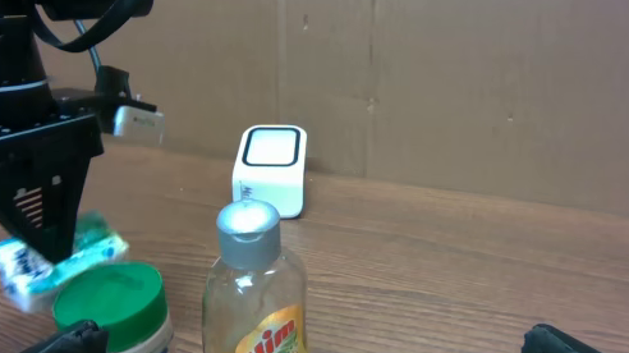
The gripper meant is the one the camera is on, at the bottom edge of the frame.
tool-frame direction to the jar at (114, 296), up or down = down
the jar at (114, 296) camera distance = 0.267 meters
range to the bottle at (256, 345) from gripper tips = 0.138 meters
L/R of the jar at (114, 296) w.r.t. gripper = left
